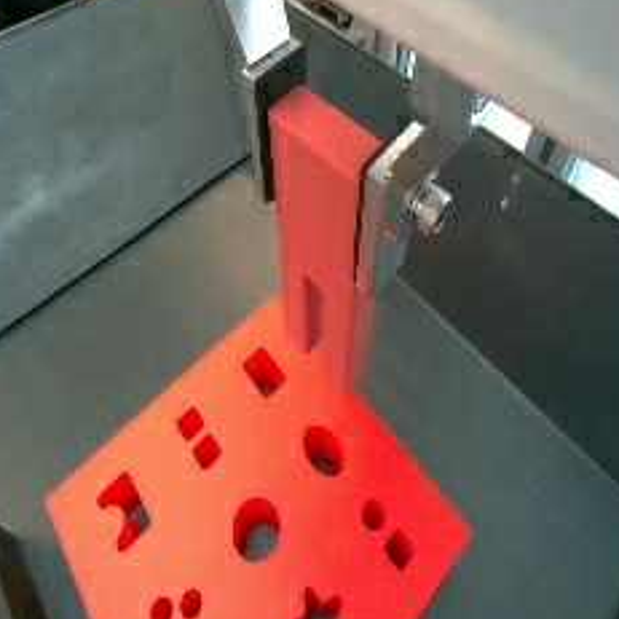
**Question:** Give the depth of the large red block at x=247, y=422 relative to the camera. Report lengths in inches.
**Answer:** 13.6 in, roughly.

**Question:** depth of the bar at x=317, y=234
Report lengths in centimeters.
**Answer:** Depth: 14.2 cm.

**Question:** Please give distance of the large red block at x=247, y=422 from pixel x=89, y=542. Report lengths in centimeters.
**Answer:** My estimate is 13.1 cm.

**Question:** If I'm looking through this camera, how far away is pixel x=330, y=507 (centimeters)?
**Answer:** 31.3 cm, roughly.

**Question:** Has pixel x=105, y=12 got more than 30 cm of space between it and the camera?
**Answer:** Yes

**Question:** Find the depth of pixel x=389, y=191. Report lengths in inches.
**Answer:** Roughly 4.2 in.

